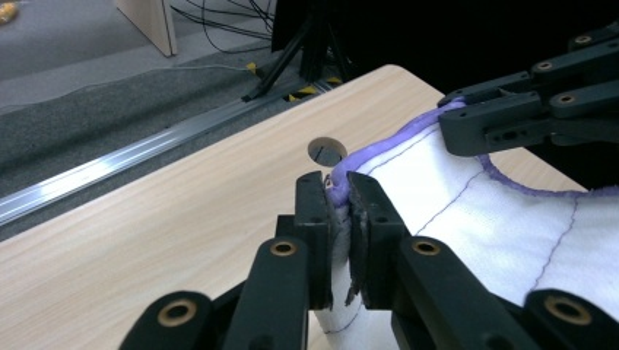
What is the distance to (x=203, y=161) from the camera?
345mm

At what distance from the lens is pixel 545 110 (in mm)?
129

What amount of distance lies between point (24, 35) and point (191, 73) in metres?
0.718

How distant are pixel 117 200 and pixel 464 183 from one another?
11.68 inches

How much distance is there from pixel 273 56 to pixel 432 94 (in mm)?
1236

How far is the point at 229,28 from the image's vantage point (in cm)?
166.5

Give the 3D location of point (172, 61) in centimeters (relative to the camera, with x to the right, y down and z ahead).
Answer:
(-61.6, -51.2, 142.2)

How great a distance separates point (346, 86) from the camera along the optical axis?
474 millimetres

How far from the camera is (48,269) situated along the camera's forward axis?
25.2 cm

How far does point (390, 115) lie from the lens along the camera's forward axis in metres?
0.449

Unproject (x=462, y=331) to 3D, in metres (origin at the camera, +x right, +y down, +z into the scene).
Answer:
(0.022, 0.023, 0.045)

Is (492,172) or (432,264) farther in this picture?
(492,172)

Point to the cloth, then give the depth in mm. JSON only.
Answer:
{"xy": [495, 225], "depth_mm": 150}

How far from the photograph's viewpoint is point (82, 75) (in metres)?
1.270

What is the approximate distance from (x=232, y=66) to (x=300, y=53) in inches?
13.41

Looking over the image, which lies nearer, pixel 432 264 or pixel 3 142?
pixel 432 264

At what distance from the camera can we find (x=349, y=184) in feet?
0.342

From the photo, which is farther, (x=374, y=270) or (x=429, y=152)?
(x=429, y=152)
